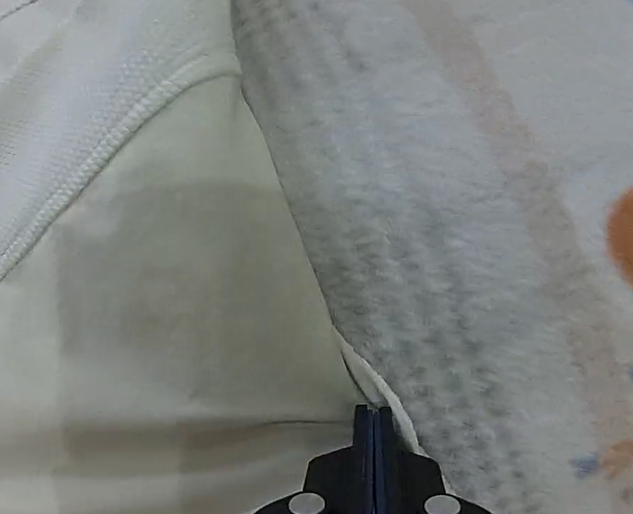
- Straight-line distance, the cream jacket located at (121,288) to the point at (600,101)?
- About 6.9 inches.
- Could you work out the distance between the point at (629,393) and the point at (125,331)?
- About 6.8 inches.
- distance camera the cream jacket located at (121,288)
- About 5.1 inches.
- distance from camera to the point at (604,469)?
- About 4.7 inches.
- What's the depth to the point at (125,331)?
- About 5.0 inches.
